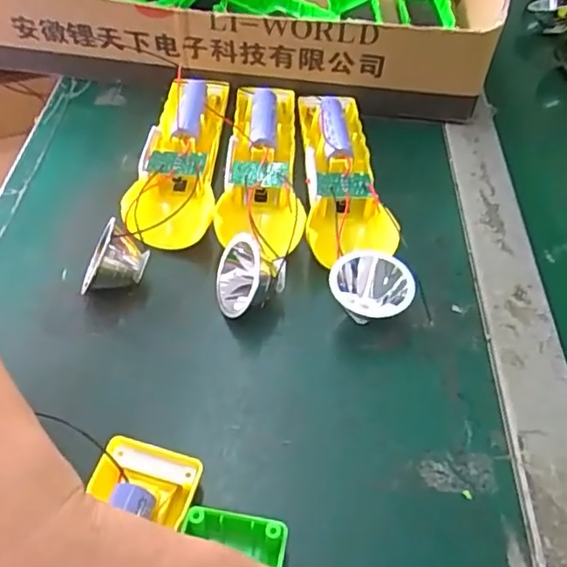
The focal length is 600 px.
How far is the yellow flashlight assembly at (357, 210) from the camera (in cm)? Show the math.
Endpoints: (304, 97), (384, 319)
Real size ≈ 15.0 cm
Size in pixels = √((384 − 304)² + (319 − 97)²) = 236 px
Depth = focal length × real size ÷ size in pixels = 600 × 15.0 ÷ 236 = 38.1 cm
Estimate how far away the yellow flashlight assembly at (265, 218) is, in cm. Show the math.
Endpoints: (244, 86), (244, 314)
Real size ≈ 14.4 cm
Size in pixels = 314 − 86 = 228 px
Depth = focal length × real size ÷ size in pixels = 600 × 14.4 ÷ 228 = 37.9 cm
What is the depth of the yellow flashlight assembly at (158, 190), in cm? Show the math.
Endpoints: (221, 82), (126, 286)
Real size ≈ 14.2 cm
Size in pixels = √((221 − 126)² + (286 − 82)²) = 225 px
Depth = focal length × real size ÷ size in pixels = 600 × 14.2 ÷ 225 = 37.9 cm
